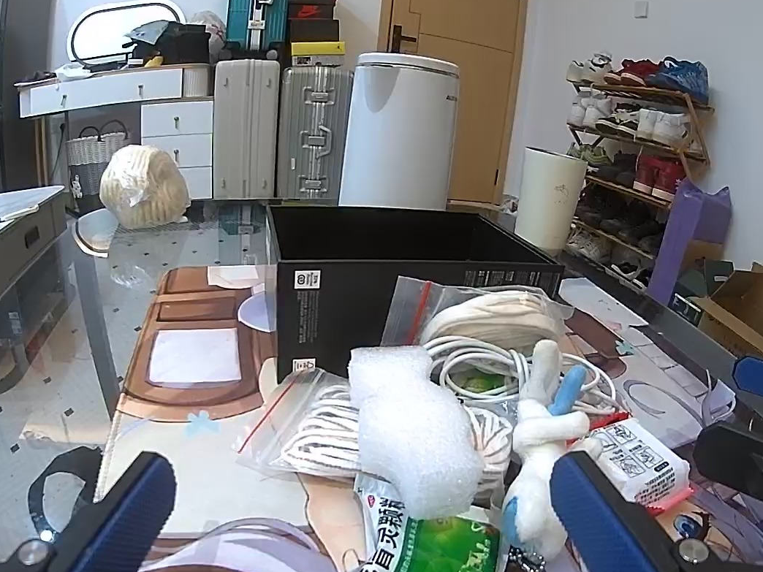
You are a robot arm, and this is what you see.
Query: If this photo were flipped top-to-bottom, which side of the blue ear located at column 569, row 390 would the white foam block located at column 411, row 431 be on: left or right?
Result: Left.
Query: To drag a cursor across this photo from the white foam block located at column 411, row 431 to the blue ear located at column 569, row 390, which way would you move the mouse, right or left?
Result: Right.
